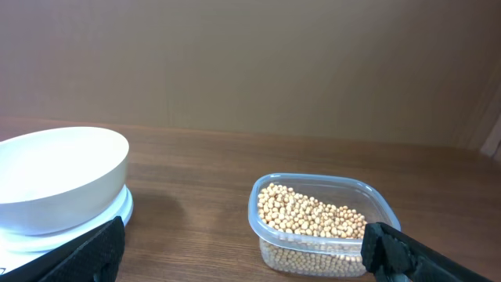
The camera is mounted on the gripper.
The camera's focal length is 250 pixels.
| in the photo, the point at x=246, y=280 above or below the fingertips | Below |
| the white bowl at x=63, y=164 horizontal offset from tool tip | Left 267 millimeters |
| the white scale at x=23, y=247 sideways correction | Left 232 millimeters |
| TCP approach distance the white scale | 117 millimeters |
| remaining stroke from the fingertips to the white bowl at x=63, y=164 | 241 millimeters |
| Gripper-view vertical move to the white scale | Down |
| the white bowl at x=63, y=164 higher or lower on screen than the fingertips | Higher |
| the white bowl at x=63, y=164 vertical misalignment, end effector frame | Down 110 millimeters |
